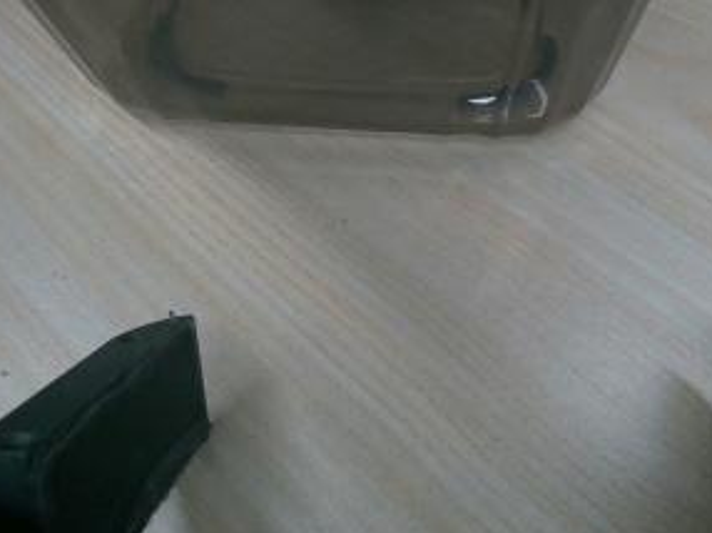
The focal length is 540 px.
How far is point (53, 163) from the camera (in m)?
0.126
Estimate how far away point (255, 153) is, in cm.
12.7
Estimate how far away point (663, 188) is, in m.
0.122
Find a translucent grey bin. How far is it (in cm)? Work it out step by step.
Pixel: (486, 68)
Edge pixels: (83, 68), (611, 68)
Apparent size = 611 − 83 = 528 px
Physical size ≈ 13.6 cm
Depth = focal length × physical size / apparent size = 540 × 13.6 / 528 = 13.9 cm
